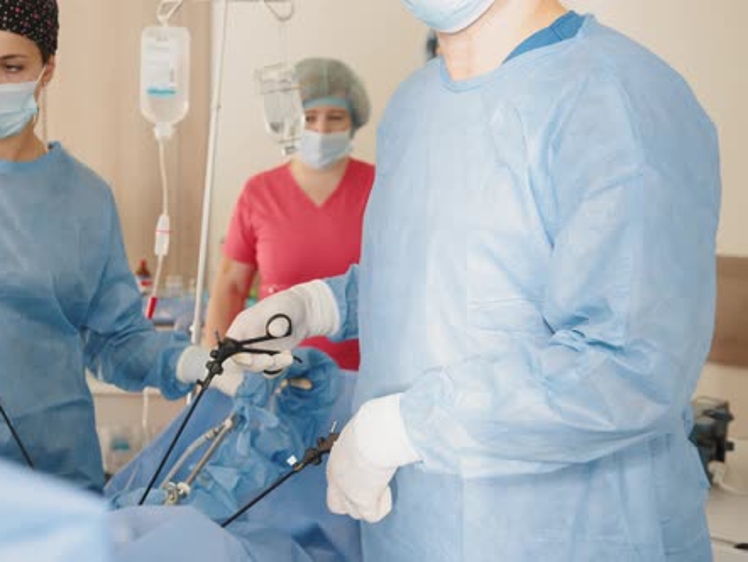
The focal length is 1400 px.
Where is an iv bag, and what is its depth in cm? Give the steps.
Pixel: (165, 77)
Edges: (165, 27), (165, 137)
Apparent size = 137 − 27 = 110 px
Real size ≈ 22.2 cm
Depth = focal length × real size / apparent size = 1400 × 22.2 / 110 = 282.5 cm
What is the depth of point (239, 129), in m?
4.257
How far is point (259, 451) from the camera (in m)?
2.185
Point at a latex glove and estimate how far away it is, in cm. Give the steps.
Pixel: (368, 461)
Edges: (349, 515), (391, 395)
Apparent size = √((391 − 349)² + (515 − 395)²) = 127 px
Real size ≈ 16.5 cm
Depth = focal length × real size / apparent size = 1400 × 16.5 / 127 = 181.9 cm
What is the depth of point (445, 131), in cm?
193.0
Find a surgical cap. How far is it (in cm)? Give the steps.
Pixel: (334, 87)
Edges: (297, 65), (369, 110)
Apparent size = √((369 − 297)² + (110 − 65)²) = 85 px
Real size ≈ 20.3 cm
Depth = focal length × real size / apparent size = 1400 × 20.3 / 85 = 334.4 cm
